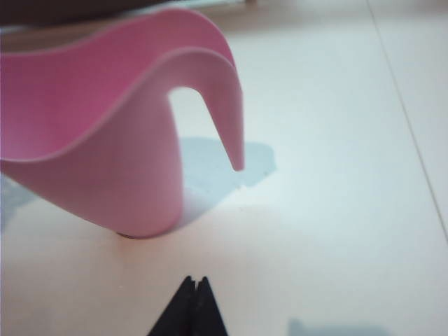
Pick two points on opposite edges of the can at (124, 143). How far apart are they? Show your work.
True span ≈ 21.1 cm
Edge pixels: (96, 32), (148, 237)
Apparent span = √((148 - 96)² + (237 - 32)²) = 211 px
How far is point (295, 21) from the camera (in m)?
0.55
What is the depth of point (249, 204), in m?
0.37
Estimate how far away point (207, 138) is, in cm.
43.6
